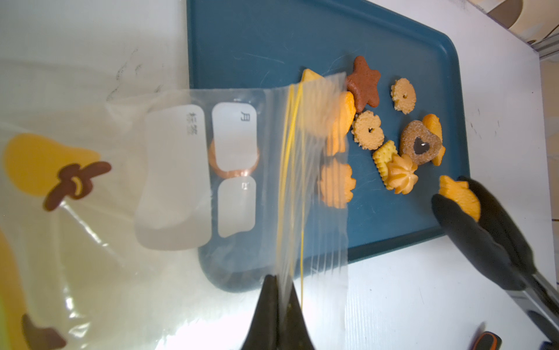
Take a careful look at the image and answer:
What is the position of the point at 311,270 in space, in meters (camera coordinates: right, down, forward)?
(0.031, 0.086, 0.186)

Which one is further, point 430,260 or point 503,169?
point 503,169

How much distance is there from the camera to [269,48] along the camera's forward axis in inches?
7.14

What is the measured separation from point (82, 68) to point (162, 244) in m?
0.123

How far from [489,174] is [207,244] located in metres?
0.463

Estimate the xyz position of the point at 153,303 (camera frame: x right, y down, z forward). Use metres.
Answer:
(-0.086, 0.084, 0.135)

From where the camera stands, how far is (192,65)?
0.149 m

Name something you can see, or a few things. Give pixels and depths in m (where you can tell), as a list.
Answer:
- clear resealable bag (181, 169)
- round orange cookie (234, 174)
- dark blue tray (256, 45): 0.177 m

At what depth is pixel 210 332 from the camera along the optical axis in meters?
0.151

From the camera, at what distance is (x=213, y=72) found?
0.525ft

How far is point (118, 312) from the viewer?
0.126 metres

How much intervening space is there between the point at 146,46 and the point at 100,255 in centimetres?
14.0

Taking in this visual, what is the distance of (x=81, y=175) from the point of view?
0.120 metres

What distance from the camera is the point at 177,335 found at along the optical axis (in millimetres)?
141

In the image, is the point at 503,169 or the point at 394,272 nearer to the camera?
the point at 394,272

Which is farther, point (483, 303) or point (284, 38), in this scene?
point (483, 303)

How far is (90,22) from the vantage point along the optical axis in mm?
134

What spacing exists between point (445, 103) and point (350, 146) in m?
0.202
